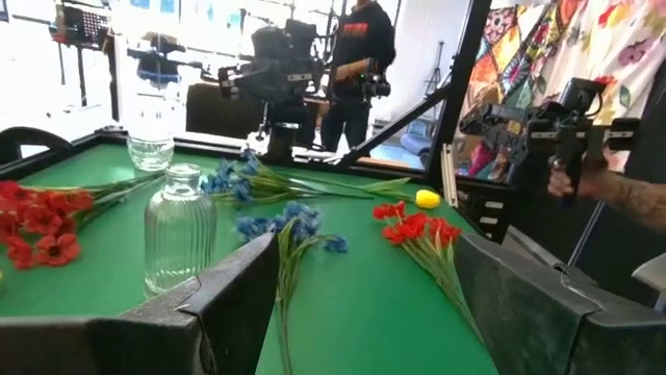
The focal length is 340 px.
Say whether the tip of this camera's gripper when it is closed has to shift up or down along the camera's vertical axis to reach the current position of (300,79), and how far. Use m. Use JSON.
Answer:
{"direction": "up", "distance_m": 0.202}

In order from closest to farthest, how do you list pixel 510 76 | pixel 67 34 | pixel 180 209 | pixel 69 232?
pixel 180 209, pixel 69 232, pixel 510 76, pixel 67 34

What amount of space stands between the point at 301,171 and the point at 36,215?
1.528ft

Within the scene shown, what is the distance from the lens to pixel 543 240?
269.8 cm

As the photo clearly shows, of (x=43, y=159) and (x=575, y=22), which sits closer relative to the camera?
(x=43, y=159)

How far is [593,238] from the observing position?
2.282m

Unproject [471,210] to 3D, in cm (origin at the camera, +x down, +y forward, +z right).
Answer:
(5.1, 84.3, 34.0)

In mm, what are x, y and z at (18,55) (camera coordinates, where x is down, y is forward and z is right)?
(-1533, 3801, -3618)

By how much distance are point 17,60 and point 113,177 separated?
15.887 feet

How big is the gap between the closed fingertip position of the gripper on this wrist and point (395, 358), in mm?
233

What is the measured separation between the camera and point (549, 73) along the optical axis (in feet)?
8.201

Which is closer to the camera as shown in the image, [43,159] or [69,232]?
[69,232]

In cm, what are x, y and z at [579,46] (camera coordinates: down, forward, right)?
(-98.9, 228.4, 166.3)

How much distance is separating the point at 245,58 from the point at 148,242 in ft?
1.230

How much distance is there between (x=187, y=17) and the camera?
12.920ft

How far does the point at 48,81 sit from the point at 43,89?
10.3cm

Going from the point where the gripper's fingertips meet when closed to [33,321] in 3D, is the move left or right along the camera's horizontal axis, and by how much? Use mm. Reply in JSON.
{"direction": "left", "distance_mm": 42}

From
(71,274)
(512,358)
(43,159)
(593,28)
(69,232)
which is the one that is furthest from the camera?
(593,28)

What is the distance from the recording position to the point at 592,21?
7.199 ft

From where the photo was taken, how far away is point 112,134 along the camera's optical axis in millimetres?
705

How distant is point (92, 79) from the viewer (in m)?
3.973

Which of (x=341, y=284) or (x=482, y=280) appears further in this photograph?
(x=341, y=284)

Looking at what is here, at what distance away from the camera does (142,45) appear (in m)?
3.933

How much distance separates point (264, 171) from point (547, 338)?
54.1cm

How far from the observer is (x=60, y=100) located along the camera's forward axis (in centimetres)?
392.7

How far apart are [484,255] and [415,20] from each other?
516.6 centimetres

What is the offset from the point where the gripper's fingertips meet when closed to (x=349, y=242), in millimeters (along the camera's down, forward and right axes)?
(55, 375, 8)
